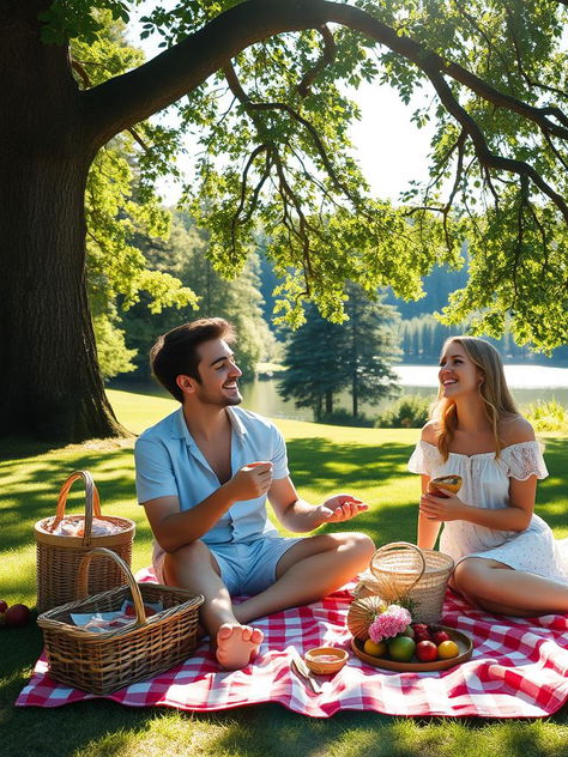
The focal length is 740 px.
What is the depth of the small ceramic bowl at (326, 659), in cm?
313.1
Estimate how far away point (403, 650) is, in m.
3.23
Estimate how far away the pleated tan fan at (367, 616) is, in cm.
341.6
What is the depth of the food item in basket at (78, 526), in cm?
377.0
